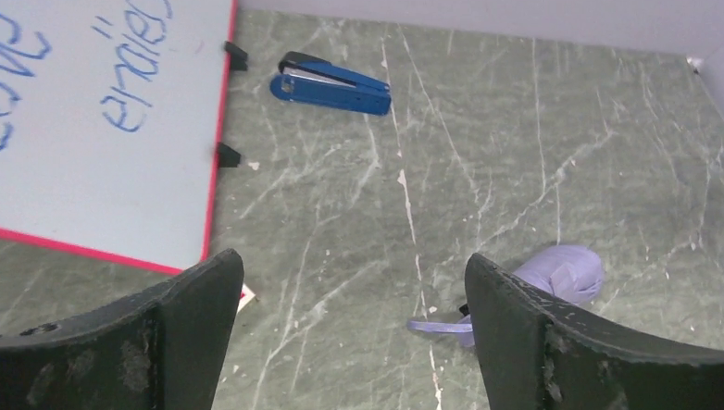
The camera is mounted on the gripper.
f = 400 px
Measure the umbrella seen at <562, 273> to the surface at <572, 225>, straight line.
The Euclidean distance from the umbrella seen at <562, 273> to the surface at <572, 225> measures 13.5cm.
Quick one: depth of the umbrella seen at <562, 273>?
The camera's distance to the umbrella seen at <562, 273> comes out to 40.5cm.
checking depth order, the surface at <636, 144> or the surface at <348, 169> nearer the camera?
Comparing the surface at <636, 144> and the surface at <348, 169>, the smaller distance from the camera belongs to the surface at <348, 169>.
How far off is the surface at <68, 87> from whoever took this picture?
In camera coordinates, the surface at <68, 87> has a depth of 32.5cm.
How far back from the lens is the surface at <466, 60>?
Looking through the camera, the surface at <466, 60> is about 62.2cm away.
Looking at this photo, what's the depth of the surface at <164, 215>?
The surface at <164, 215> lies at roughly 36.7cm from the camera.
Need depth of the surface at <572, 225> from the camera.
The distance between the lens and the surface at <572, 225> is 51.3cm.
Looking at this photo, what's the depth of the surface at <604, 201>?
The z-distance from the camera to the surface at <604, 201> is 54.2cm.
